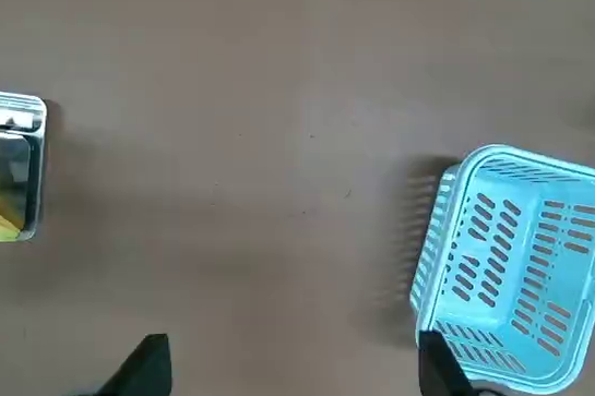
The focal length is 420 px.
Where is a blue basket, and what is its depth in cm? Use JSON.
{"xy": [524, 229], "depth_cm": 63.6}
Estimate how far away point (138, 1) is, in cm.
60.8
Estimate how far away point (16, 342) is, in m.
0.624
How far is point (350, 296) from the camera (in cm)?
63.9
